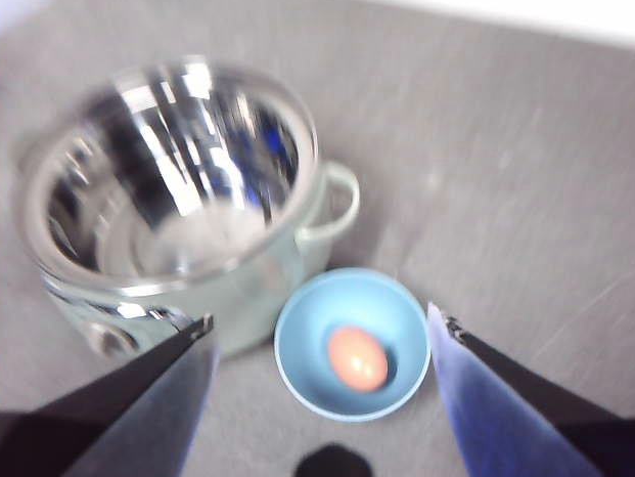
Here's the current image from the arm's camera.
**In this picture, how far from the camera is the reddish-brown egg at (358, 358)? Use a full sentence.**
From the lens, the reddish-brown egg at (358, 358) is about 36.2 cm away.

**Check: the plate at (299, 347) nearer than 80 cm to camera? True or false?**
true

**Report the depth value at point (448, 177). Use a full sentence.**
Point (448, 177) appears at a camera distance of 50.3 cm.

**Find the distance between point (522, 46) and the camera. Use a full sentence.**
The distance between the lens and point (522, 46) is 61.4 cm.

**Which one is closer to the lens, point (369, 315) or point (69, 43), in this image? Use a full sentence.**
Depth-wise, of point (369, 315) and point (69, 43), the nearer is point (369, 315).

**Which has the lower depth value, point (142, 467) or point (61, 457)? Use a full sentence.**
Depth-wise, of point (142, 467) and point (61, 457), the nearer is point (61, 457).

